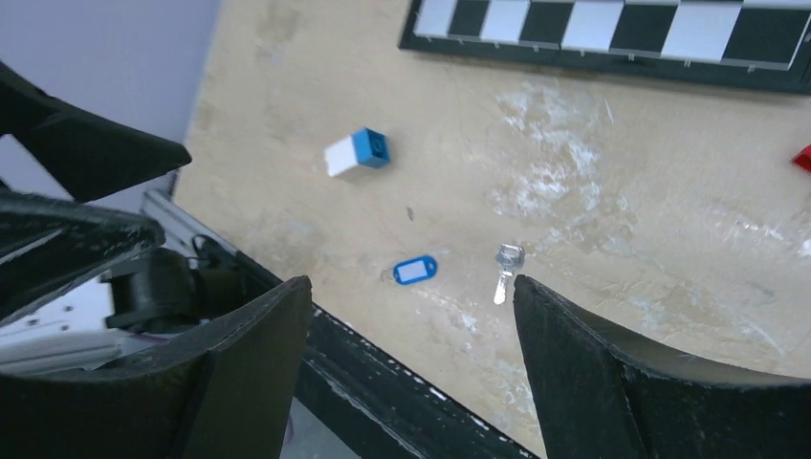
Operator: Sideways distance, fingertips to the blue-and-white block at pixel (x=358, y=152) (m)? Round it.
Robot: Left by 0.05 m.
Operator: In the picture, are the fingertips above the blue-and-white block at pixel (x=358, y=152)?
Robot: No.
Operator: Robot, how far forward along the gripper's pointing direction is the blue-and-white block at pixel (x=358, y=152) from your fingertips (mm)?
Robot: 261 mm.
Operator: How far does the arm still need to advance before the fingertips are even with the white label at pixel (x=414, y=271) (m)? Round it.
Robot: 0.17 m.
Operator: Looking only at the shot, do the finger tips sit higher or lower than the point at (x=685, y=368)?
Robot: Higher.
